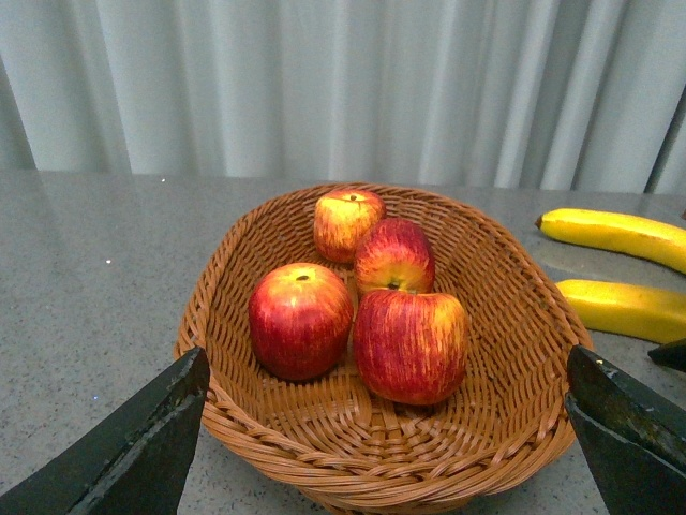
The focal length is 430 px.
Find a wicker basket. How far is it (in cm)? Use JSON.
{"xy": [494, 415], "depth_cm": 25.9}
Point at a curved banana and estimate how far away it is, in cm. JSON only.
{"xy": [639, 236], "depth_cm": 46.0}
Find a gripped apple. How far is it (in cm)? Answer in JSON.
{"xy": [301, 303], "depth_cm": 25.6}
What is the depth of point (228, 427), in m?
0.181
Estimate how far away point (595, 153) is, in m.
0.659
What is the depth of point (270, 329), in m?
0.255
